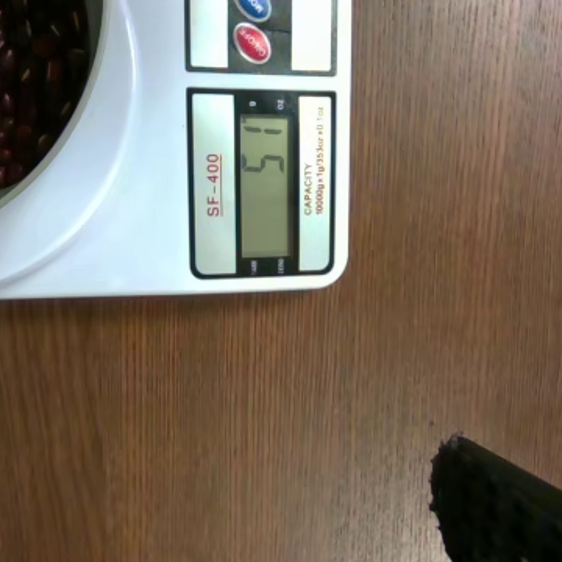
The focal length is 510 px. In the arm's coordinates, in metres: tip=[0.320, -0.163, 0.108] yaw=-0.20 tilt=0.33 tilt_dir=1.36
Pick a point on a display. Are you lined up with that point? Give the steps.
Display: at (266, 227)
Spot straight below the gripper: (203, 328)
Offset right in the picture ≈ 0.023 m
Offset up in the picture ≈ 0.042 m
Picture right, in the arm's axes = (cos(yaw), sin(yaw)) = (cos(-0.20), sin(-0.20)) = (0.980, -0.199)
Picture up, in the arm's axes = (-sin(yaw), cos(yaw)) = (0.199, 0.980)
Move = offset right * picture right + offset up * picture up = 0.023 * (0.980, -0.199) + 0.042 * (0.199, 0.980) = (0.031, 0.037) m
New position = tip + move = (0.320, -0.163) + (0.031, 0.037) = (0.351, -0.126) m
Length of the move = sqrt(0.031^2 + 0.037^2) = 0.048 m
Lined up (within 0.02 m)? 0.048 >= 0.02, so no
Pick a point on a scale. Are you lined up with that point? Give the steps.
Scale: at (183, 202)
Spot straight below the gripper: (203, 328)
Offset right in the picture ≈ -0.007 m
Offset up in the picture ≈ 0.052 m
Picture right, in the arm's axes = (cos(yaw), sin(yaw)) = (cos(-0.20), sin(-0.20)) = (0.980, -0.199)
Picture up, in the arm's axes = (-sin(yaw), cos(yaw)) = (0.199, 0.980)
Move = offset right * picture right + offset up * picture up = -0.007 * (0.980, -0.199) + 0.052 * (0.199, 0.980) = (0.003, 0.052) m
New position = tip + move = (0.320, -0.163) + (0.003, 0.052) = (0.323, -0.111) m
Length of the move = sqrt(0.003^2 + 0.052^2) = 0.052 m
Lined up (within 0.02 m)? 0.052 >= 0.02, so no
